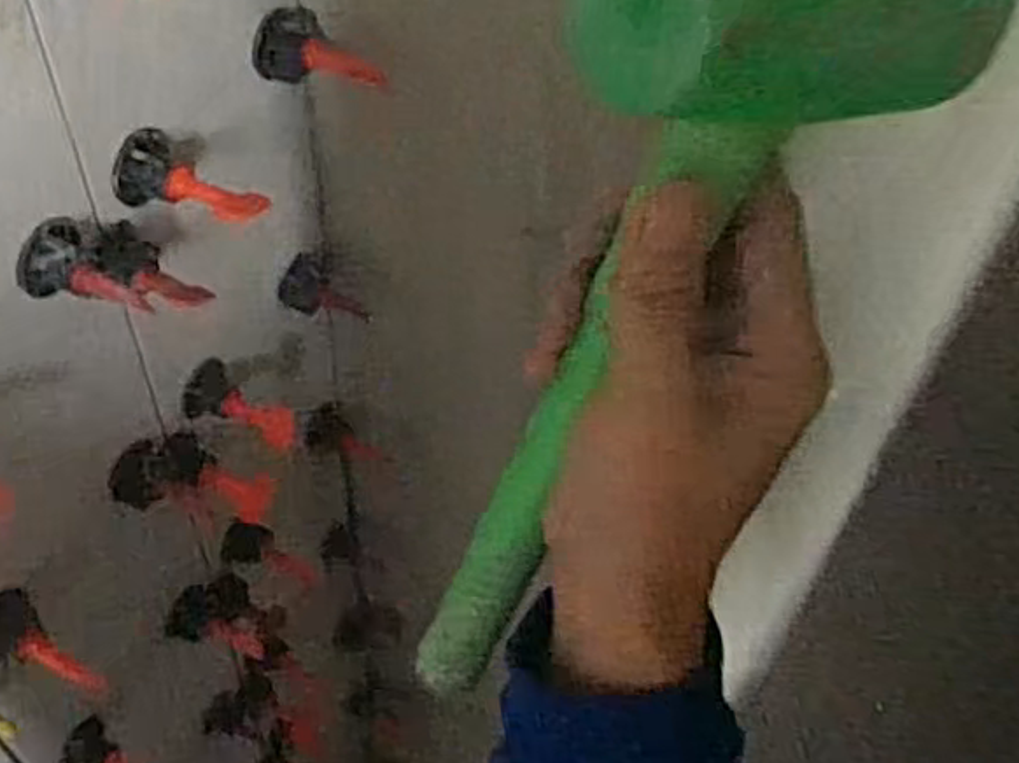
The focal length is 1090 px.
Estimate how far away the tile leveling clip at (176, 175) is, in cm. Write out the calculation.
Endpoints: (111, 179), (270, 201)
True size ≈ 6.4 cm
Apparent size = sqrt((270 - 111)^2 + (201 - 179)^2) = 161 px
Depth = focal length * true size / apparent size = 1090 * 6.4 / 161 = 43.3 cm
